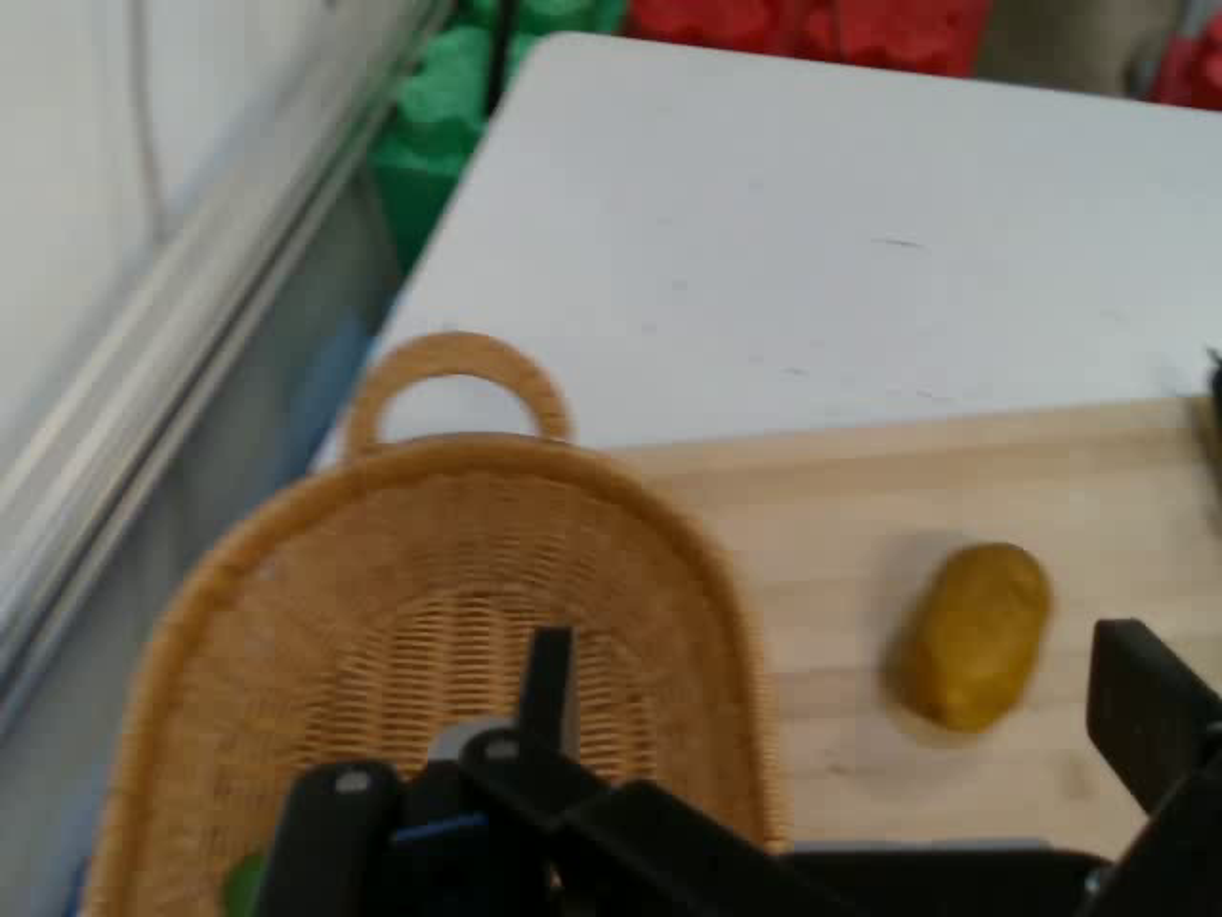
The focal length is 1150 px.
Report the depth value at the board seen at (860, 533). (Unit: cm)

Roughly 59.4 centimeters.

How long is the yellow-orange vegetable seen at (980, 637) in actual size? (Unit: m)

Roughly 0.089 meters.

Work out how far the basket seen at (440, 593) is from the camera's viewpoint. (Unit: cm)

Roughly 57.1 centimeters.

